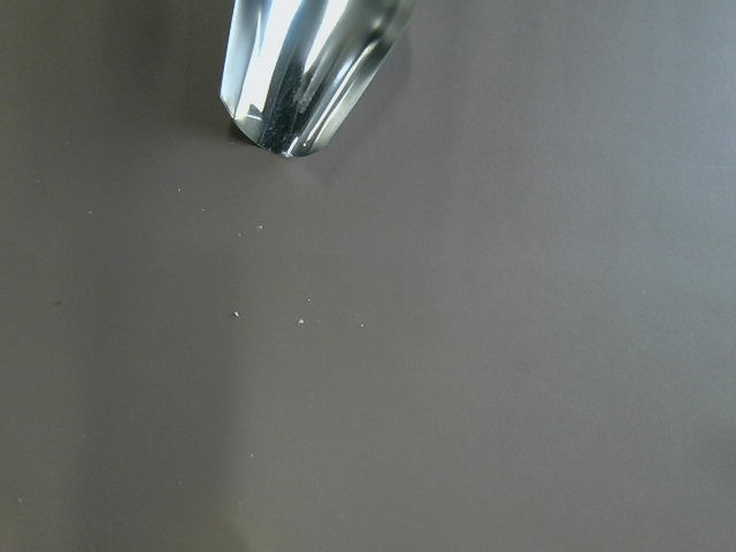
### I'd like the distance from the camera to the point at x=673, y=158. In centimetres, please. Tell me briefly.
Roughly 34.2 cm.

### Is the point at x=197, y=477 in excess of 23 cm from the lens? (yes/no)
yes

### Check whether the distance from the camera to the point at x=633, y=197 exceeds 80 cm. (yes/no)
no

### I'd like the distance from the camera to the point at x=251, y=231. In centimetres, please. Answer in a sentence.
It's about 32.7 cm away.

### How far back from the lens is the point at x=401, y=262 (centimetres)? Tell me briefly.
33.3 cm.

